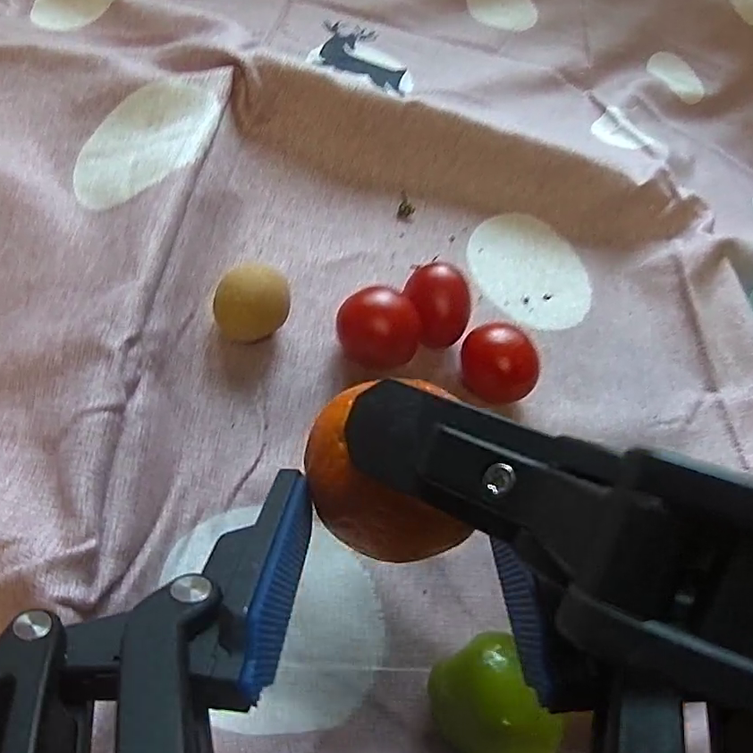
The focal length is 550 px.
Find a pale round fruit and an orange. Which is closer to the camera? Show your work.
Pale round fruit: pixel (253, 294), depth ≈ 17.2 cm
Orange: pixel (377, 520), depth ≈ 10.6 cm
Comparison: 10.6 < 17.2
Answer: orange
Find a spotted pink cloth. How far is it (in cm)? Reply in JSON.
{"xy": [273, 4], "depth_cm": 32.4}
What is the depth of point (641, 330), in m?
0.254
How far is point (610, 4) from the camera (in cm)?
43.4
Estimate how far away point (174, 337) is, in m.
0.161
